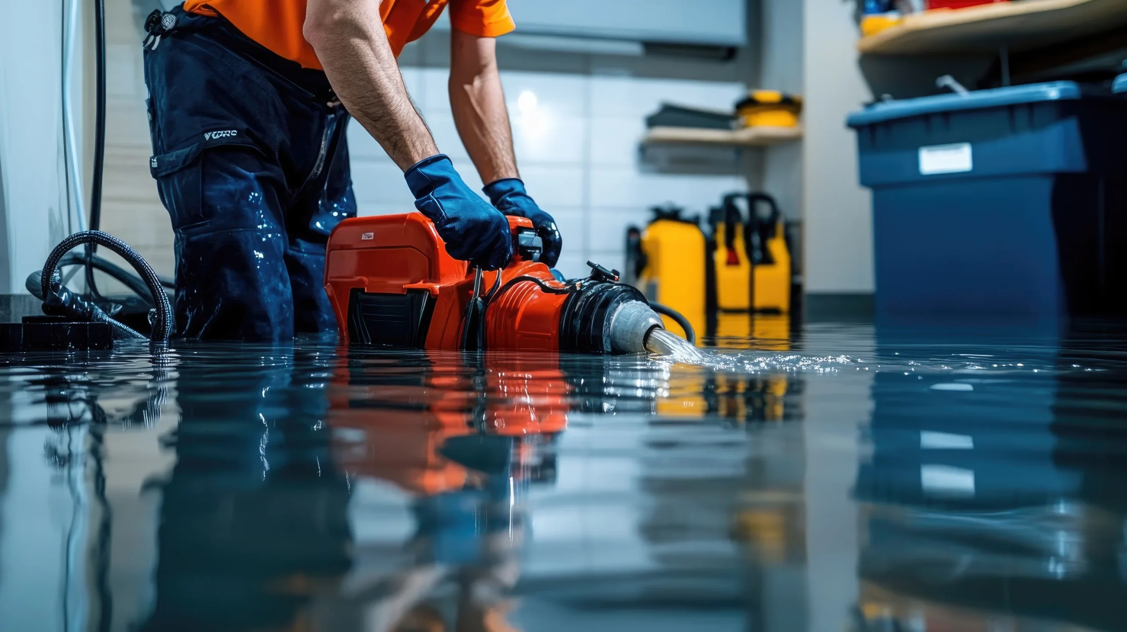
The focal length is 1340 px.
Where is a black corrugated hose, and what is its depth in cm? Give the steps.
Position in the image: (88, 307)
Opposite edges: (44, 264), (171, 314)
Apparent size = sqrt((171 - 44)^2 + (314 - 264)^2) = 136 px
Real size ≈ 21.6 cm
Distance = focal length * real size / apparent size = 1340 * 21.6 / 136 = 212.8 cm
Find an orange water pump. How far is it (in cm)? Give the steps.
Position in the image: (471, 301)
Opposite edges: (325, 269), (661, 326)
Apparent size = sqrt((661 - 325)^2 + (326 - 269)^2) = 341 px
Real size ≈ 51.4 cm
Distance = focal length * real size / apparent size = 1340 * 51.4 / 341 = 202.0 cm
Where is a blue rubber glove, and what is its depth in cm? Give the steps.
Position in the image: (460, 214)
Opposite edges: (416, 164), (505, 265)
Apparent size = sqrt((505 - 416)^2 + (265 - 164)^2) = 135 px
Real size ≈ 19.4 cm
Distance = focal length * real size / apparent size = 1340 * 19.4 / 135 = 192.6 cm
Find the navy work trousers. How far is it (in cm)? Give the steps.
Position in the image: (246, 182)
Opposite edges: (216, 19), (273, 339)
Apparent size = sqrt((273 - 216)^2 + (339 - 19)^2) = 325 px
Real size ≈ 56.5 cm
Distance = focal length * real size / apparent size = 1340 * 56.5 / 325 = 233.0 cm
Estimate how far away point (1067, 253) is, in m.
3.34
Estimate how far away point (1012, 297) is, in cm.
338.7
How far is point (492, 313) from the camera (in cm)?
198.5
